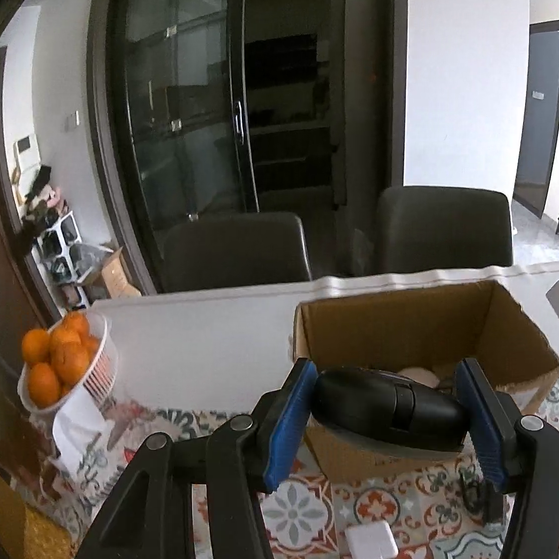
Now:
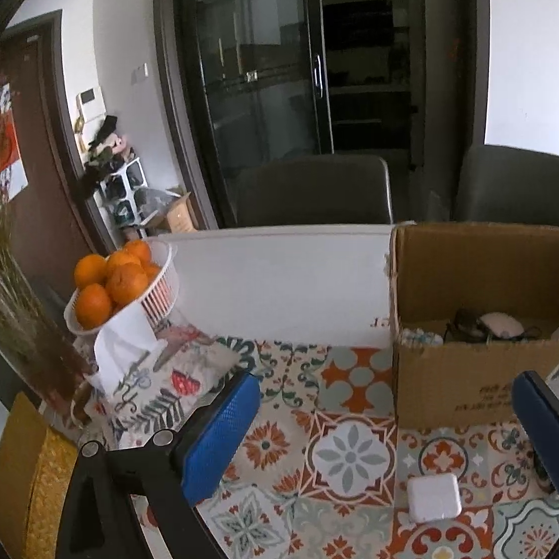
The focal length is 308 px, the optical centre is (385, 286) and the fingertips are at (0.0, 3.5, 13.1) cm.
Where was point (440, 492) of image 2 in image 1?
[376, 538]
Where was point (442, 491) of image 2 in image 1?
[378, 536]
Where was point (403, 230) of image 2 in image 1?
[307, 307]
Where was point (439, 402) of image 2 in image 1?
[359, 460]
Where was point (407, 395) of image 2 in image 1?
[327, 459]
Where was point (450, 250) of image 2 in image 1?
[355, 318]
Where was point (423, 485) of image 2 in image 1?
[359, 533]
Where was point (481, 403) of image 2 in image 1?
[398, 457]
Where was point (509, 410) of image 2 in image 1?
[430, 458]
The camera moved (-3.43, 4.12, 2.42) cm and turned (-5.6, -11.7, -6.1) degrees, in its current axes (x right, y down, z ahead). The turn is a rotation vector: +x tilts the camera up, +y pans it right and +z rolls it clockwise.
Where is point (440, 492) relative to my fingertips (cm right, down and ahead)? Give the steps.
Match in image 1: (376, 538)
Lens distortion: too large to triangulate
Estimated depth ≈ 22.1 cm
Right of the camera ≈ 4.8 cm
Down from the camera ≈ 17.9 cm
From the fingertips = (right, down, depth) − fingertips = (4.8, 17.9, 22.1) − (0.0, 3.5, 13.1) = (4.8, 14.4, 9.0) cm
Between the fingers? no
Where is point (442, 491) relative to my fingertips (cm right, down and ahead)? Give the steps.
Match in image 1: (378, 536)
Lens distortion: too large to triangulate
Estimated depth ≈ 22.2 cm
Right of the camera ≈ 5.0 cm
Down from the camera ≈ 17.8 cm
From the fingertips = (right, down, depth) − fingertips = (5.0, 17.8, 22.2) − (0.0, 3.5, 13.1) = (5.0, 14.3, 9.1) cm
Between the fingers? no
